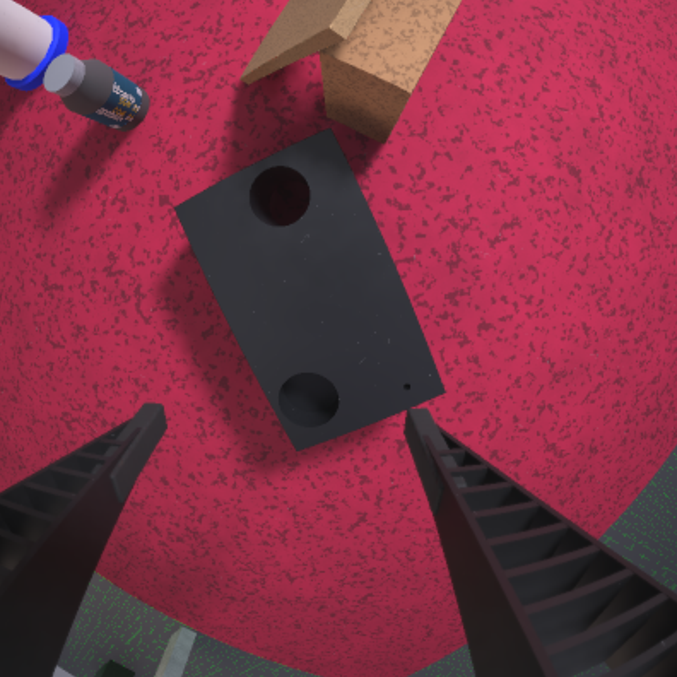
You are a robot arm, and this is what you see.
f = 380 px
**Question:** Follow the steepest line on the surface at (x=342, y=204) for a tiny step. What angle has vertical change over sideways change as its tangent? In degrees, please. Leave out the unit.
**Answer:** 0

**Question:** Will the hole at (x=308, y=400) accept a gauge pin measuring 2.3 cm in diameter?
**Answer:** Yes

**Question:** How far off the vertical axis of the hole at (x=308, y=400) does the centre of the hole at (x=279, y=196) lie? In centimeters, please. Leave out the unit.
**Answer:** 13.6

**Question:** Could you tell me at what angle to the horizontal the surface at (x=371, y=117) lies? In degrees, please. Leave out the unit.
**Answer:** 90

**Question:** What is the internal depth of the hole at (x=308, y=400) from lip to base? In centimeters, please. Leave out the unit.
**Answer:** 2.4

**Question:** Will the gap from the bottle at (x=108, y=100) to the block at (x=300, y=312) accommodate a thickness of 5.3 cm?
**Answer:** Yes

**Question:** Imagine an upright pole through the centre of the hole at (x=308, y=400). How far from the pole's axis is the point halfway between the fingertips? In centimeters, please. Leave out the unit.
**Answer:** 5.6

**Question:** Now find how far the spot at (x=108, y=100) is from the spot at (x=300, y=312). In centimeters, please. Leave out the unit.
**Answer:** 22.0

